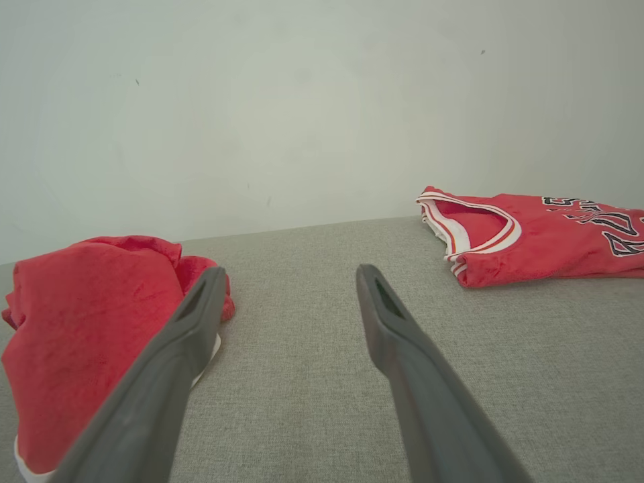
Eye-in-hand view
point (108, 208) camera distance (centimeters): 64.9
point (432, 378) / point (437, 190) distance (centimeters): 39.6
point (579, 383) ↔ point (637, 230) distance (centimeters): 21.5
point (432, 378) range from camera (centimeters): 7.0
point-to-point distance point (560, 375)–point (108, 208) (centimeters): 75.8
